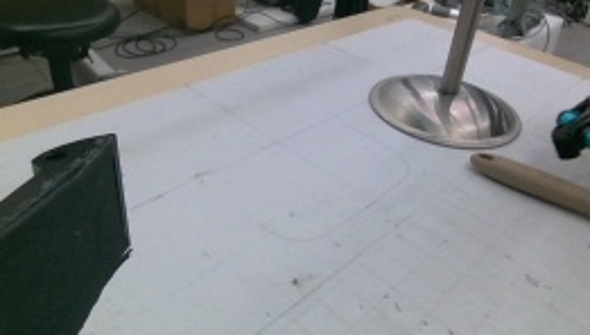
(1) Which has the larger depth value, the spot at (215,277) or the spot at (527,168)? Reply in plain English.
Solution: The spot at (527,168), by depth.
(2) Distance of the spot at (238,73) from the lens? In millimetres, please. Roughly is fine. Reply in plain English.
Solution: 522mm from the camera.
(3) which is nearer, the spot at (335,299) or the spot at (554,84)
Reply in plain English.
Solution: The spot at (335,299) is closer.
(4) Between the spot at (516,53) and the spot at (175,118), which is nearer the lens? Reply in plain English.
Solution: Closer: the spot at (175,118)
(5) The spot at (175,118) from the spot at (215,277), distance? In millimetres, please. Roughly is fine. Reply in plain English.
Solution: That's roughly 189mm.
